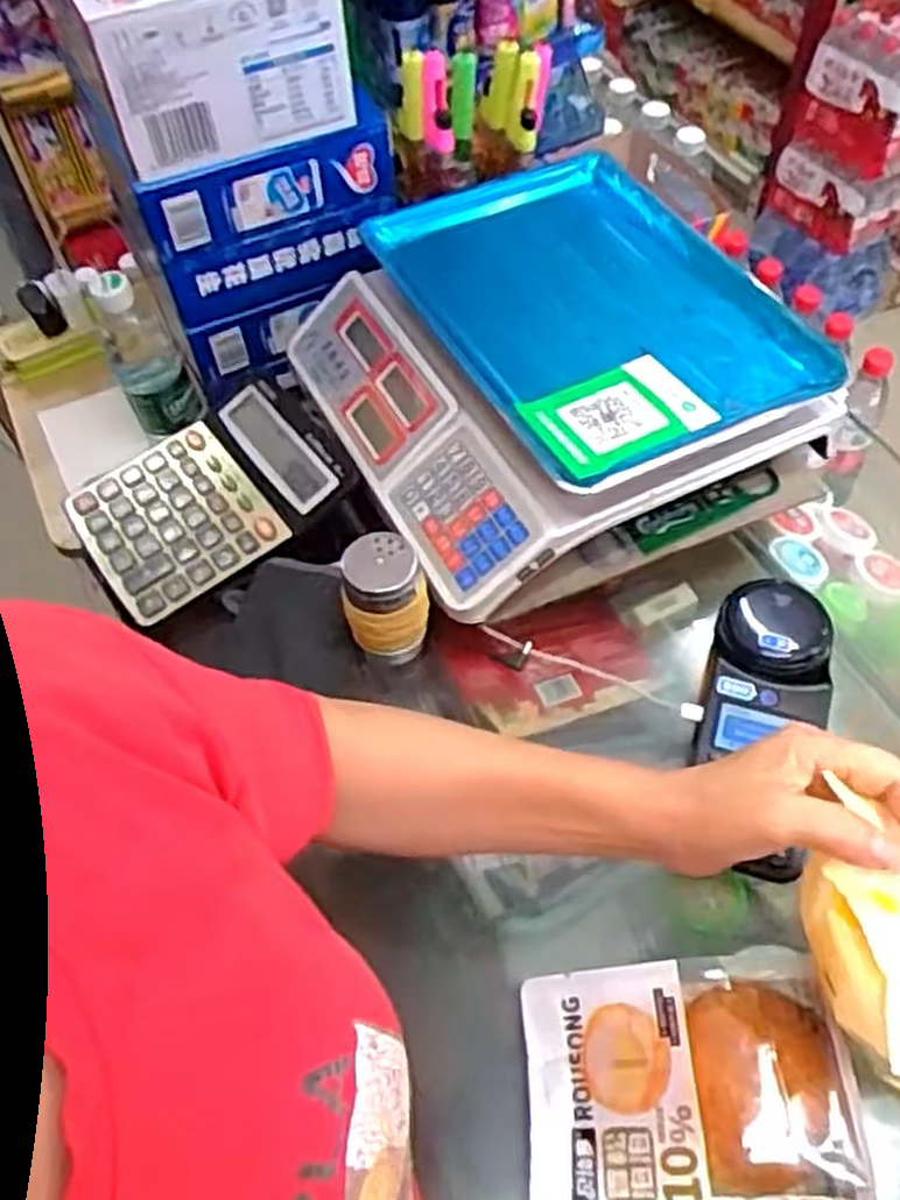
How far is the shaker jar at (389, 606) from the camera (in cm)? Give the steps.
Endpoints: (374, 532), (398, 665)
Actual size ~ 9.1 cm
Apparent size = sqrt((398 - 374)**2 + (665 - 532)**2) = 135 px
Focal length ~ 920 px
Depth = focal length * actual size / apparent size = 920 * 9.1 / 135 = 62.0 cm
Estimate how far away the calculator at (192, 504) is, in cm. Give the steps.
Endpoints: (97, 571), (324, 428)
Actual size ~ 20.9 cm
Apparent size = sqrt((324 - 97)**2 + (571 - 428)**2) = 268 px
Depth = focal length * actual size / apparent size = 920 * 20.9 / 268 = 71.7 cm
